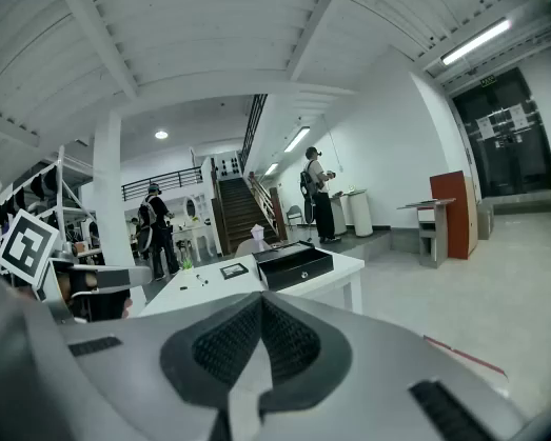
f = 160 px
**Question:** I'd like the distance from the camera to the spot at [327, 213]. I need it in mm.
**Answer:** about 2675 millimetres

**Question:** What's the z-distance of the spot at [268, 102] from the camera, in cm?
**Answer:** about 258.6 centimetres

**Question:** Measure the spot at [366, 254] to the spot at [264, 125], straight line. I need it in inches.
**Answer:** about 123.9 inches

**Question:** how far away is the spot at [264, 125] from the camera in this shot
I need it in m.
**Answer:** about 3.128 metres

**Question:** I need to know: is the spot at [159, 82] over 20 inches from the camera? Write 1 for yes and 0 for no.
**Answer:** 1

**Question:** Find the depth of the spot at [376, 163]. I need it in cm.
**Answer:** about 236.1 centimetres

